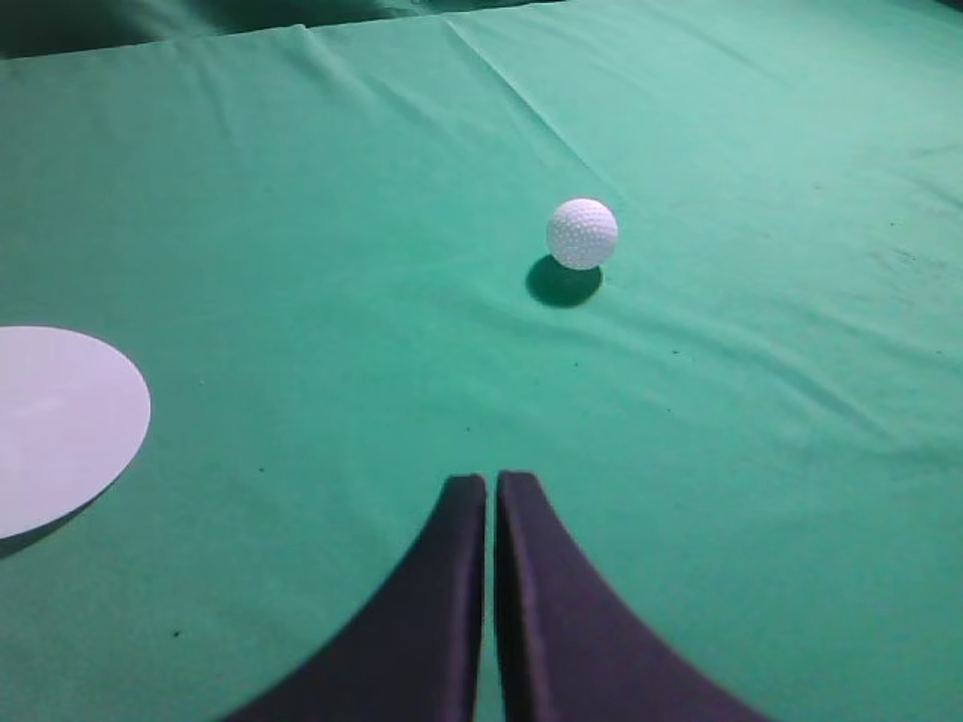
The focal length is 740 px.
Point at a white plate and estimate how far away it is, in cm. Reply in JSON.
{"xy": [75, 402], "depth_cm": 33.2}
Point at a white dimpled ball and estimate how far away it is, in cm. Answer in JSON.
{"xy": [583, 229], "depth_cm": 39.9}
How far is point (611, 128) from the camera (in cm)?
55.9
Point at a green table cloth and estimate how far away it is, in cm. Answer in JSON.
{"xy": [295, 217], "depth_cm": 45.3}
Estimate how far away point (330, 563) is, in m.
0.287
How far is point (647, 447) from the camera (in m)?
0.337
